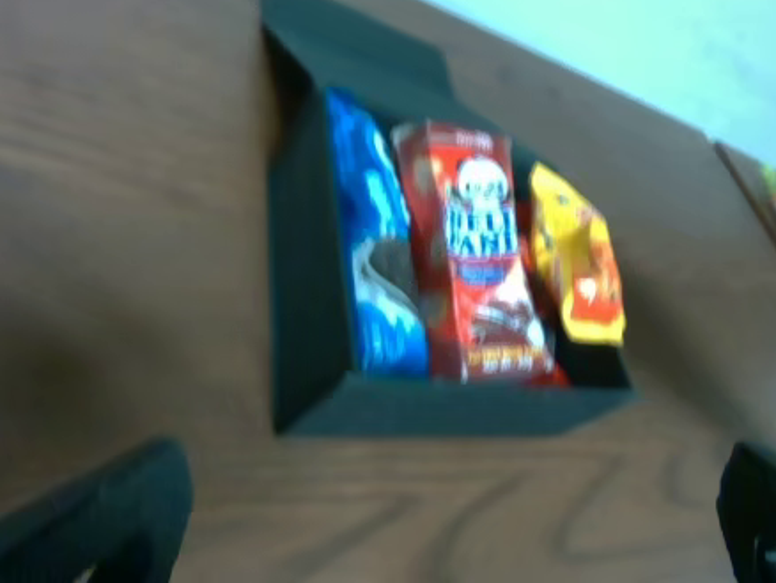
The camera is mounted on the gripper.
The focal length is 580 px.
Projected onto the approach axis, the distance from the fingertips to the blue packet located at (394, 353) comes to 5.7in.
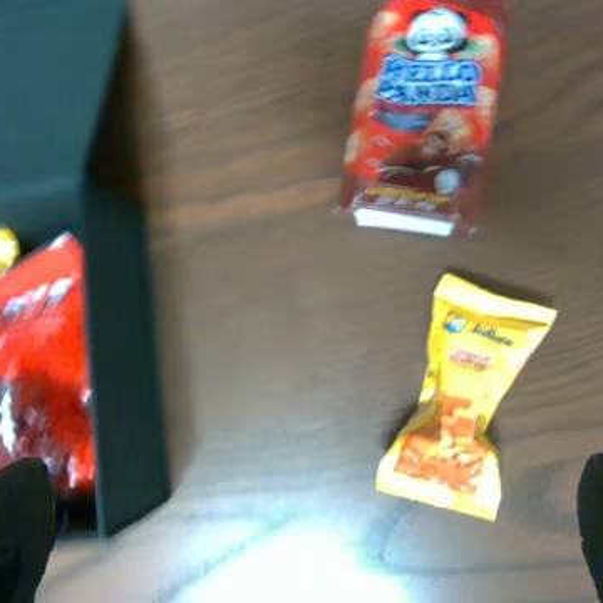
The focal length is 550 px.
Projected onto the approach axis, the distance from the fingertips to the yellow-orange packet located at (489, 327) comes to 7.6in.
